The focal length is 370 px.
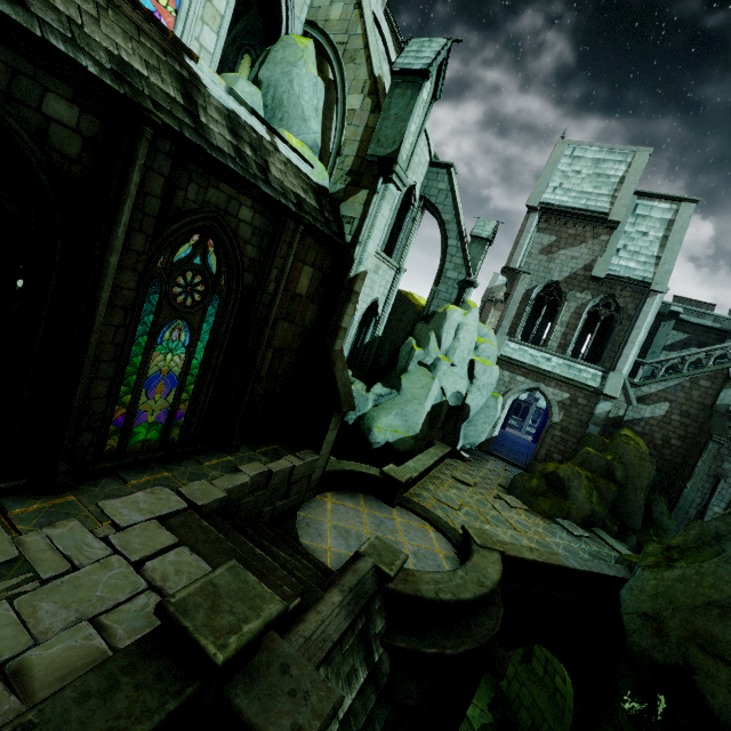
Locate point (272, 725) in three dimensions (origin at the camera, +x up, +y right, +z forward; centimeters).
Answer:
(-341, -88, 346)

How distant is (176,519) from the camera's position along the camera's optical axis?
6023 millimetres

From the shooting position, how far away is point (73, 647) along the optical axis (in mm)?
3662

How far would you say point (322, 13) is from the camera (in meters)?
10.8

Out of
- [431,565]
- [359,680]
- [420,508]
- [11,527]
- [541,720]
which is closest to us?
[11,527]

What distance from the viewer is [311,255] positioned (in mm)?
9273

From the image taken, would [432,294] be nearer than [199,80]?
No

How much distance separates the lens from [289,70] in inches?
402

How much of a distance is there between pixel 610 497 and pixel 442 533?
11071 mm

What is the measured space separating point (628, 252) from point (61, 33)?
26500mm

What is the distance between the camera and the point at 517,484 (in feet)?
57.6

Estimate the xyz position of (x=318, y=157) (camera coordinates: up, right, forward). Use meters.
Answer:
(6.24, -1.42, 10.94)

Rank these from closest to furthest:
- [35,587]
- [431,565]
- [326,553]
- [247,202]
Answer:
[35,587] → [247,202] → [326,553] → [431,565]

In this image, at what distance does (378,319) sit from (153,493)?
57.7 feet

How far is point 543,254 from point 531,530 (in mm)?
17339

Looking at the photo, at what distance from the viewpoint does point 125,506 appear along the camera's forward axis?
5.83 metres

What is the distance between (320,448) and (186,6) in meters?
11.3

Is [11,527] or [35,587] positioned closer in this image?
[35,587]

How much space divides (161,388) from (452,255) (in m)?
16.7

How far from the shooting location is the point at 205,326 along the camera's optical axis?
8.18m

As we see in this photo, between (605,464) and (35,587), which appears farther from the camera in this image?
(605,464)

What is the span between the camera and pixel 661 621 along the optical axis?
29.5 feet

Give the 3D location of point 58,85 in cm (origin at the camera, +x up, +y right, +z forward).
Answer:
(331, -362, 431)
